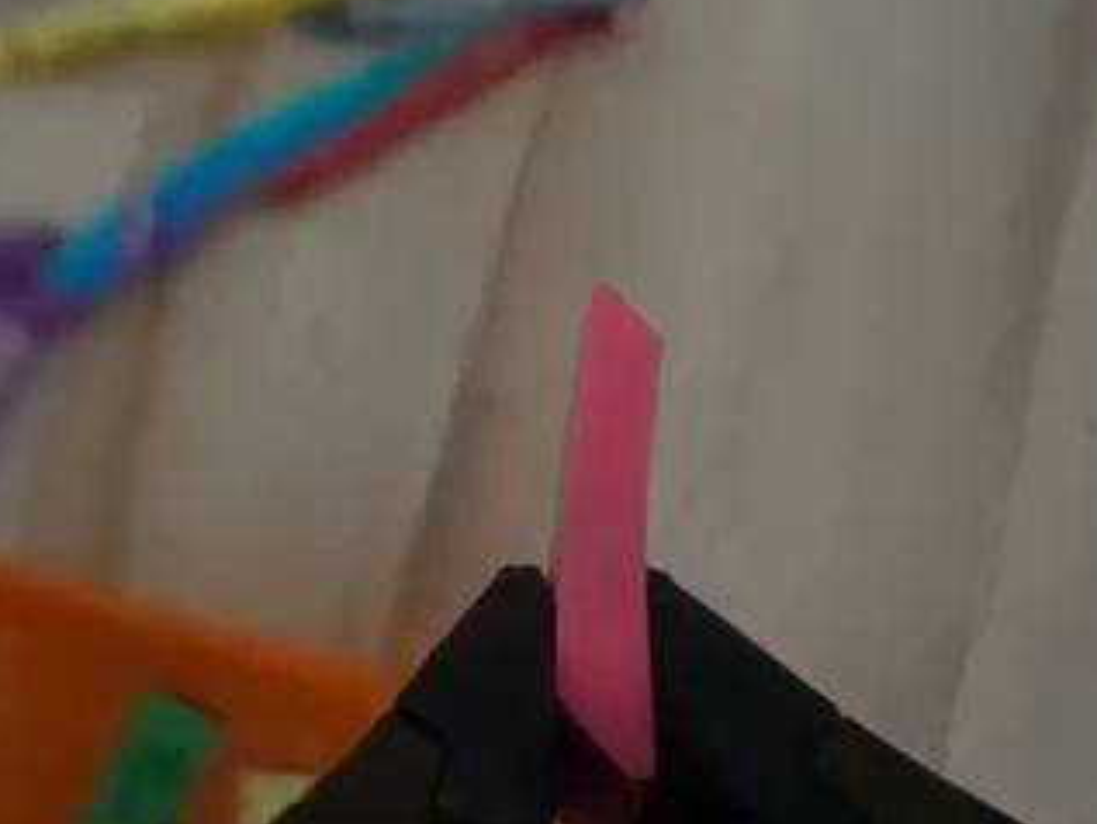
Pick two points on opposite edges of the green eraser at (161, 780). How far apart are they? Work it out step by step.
Physical size ≈ 2.1 cm
Endpoints: (109, 757), (191, 794)
Size in pixels = √((191 - 109)² + (794 - 757)²) = 90 px
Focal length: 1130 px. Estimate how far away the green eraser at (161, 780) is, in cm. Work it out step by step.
Distance = focal length × physical size / size in pixels = 1130 × 2.1 / 90 = 26.4 cm
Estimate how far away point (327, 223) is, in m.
0.28
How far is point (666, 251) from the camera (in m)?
0.28
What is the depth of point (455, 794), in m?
0.06
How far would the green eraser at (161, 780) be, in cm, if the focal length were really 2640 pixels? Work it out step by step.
Distance = focal length × physical size / size in pixels = 2640 × 2.1 / 90 = 61.6 cm
